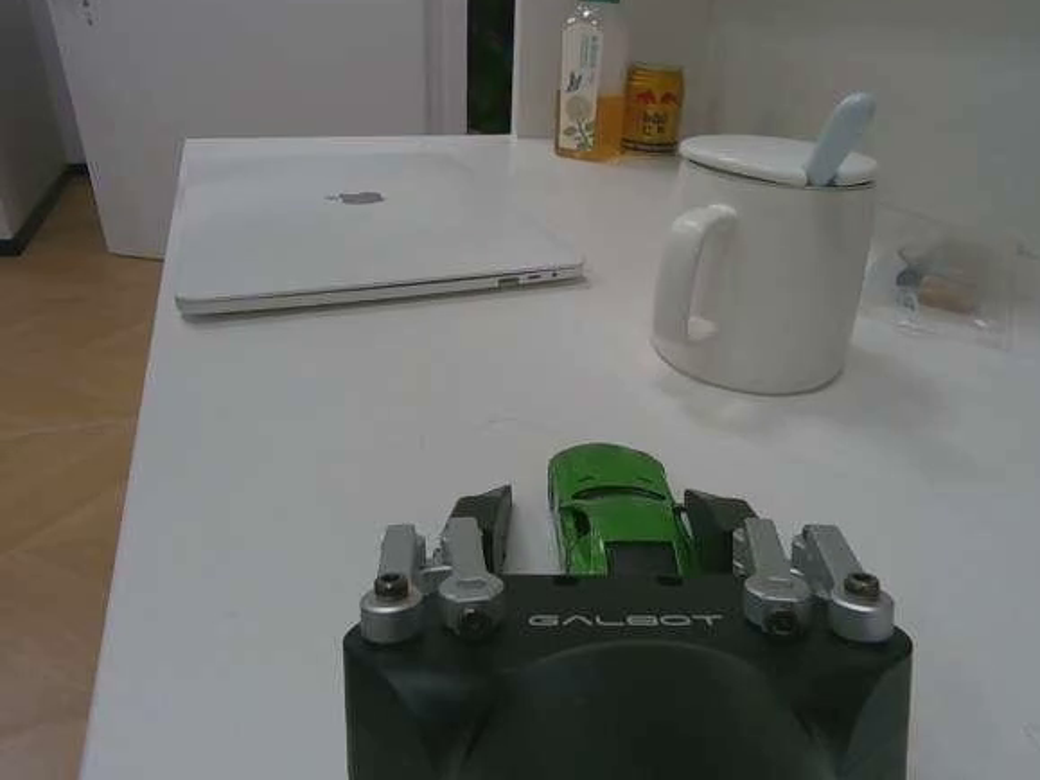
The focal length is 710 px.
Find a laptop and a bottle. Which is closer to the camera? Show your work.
Laptop: pixel (309, 230), depth: about 42.6 cm
Bottle: pixel (593, 69), depth: about 67.2 cm
Comparison: 42.6 < 67.2
Answer: laptop
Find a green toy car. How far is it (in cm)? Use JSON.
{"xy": [620, 527], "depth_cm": 18.9}
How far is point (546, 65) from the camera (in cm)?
78.2
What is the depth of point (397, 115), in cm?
228.5
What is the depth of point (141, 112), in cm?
205.0
